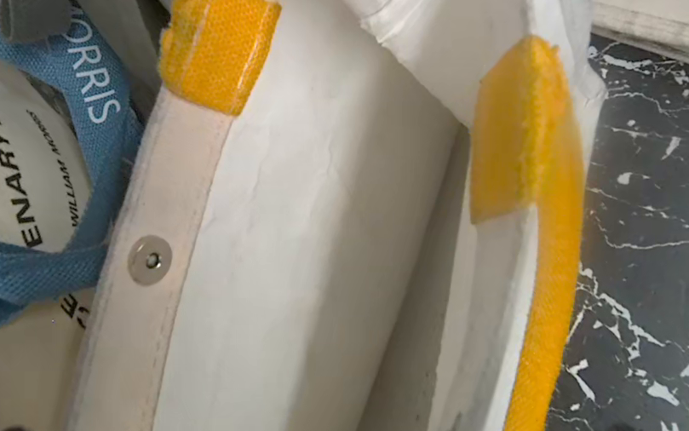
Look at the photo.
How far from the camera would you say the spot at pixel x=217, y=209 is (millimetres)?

About 186 millimeters.

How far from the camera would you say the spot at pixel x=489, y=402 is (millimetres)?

About 131 millimeters.

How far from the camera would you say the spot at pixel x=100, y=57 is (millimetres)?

About 319 millimeters.

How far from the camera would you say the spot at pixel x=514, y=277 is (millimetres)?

About 132 millimeters.

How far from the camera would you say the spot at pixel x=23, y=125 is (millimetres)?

About 285 millimeters.

